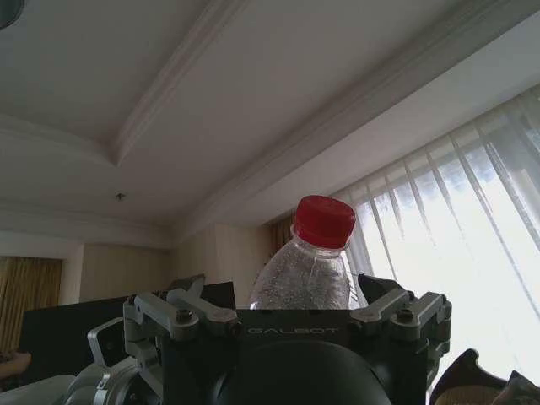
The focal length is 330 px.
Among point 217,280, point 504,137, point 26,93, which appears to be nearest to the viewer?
point 26,93

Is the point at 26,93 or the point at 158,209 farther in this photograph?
the point at 158,209

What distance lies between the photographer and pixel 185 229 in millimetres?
3378

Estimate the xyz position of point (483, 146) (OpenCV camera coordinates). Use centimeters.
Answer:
(153.9, -41.5, 232.7)

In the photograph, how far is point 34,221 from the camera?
2.748 metres

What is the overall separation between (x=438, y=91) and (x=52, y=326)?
2.839 metres

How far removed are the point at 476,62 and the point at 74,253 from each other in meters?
3.525

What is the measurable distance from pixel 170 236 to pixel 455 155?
2783 mm

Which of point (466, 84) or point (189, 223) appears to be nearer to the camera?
point (466, 84)

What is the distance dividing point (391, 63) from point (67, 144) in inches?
82.98

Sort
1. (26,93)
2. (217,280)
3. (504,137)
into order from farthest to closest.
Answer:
(217,280) > (504,137) > (26,93)

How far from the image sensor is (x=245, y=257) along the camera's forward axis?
10.443ft

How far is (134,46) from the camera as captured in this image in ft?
5.523

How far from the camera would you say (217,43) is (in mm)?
1614

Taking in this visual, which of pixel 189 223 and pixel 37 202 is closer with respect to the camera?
pixel 37 202

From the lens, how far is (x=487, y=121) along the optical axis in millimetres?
2331

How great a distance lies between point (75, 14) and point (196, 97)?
0.675 meters

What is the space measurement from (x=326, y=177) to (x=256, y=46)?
128.6 cm

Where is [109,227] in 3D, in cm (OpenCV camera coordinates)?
(-151.0, 21.8, 316.4)

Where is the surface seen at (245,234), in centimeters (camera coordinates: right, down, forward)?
(-21.1, 29.3, 329.5)

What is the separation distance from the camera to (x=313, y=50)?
5.776ft

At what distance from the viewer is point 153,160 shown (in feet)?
7.948

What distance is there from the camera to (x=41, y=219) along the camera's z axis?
279.3 cm
